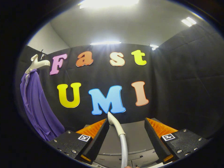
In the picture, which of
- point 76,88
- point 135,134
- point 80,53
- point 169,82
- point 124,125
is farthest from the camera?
point 80,53

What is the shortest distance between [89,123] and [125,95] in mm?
533

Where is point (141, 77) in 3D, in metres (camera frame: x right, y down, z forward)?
(0.334, -0.094, 0.832)

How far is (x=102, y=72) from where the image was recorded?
0.840 m

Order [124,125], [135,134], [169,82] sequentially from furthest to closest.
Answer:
1. [169,82]
2. [124,125]
3. [135,134]

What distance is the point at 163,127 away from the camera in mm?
80

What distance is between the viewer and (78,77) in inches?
32.19

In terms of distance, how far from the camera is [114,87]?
2.586 feet

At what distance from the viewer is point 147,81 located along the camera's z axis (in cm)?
81.5

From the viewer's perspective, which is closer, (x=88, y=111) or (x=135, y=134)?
(x=135, y=134)

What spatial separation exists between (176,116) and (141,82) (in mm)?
597

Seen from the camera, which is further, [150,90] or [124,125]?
[150,90]

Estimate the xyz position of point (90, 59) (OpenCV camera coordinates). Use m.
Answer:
(-0.273, -0.337, 0.879)

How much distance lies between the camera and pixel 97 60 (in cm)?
87.9

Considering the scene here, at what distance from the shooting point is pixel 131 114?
0.712 meters

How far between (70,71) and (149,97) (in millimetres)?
989

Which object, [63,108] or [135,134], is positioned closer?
[135,134]

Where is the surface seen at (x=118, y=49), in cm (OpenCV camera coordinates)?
(7.3, -52.9, 93.8)

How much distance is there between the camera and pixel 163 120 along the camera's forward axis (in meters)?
0.616

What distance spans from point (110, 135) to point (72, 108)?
57.6cm

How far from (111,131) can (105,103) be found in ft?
1.308

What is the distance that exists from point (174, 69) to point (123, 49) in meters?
0.706

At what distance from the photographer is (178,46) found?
19.15 inches
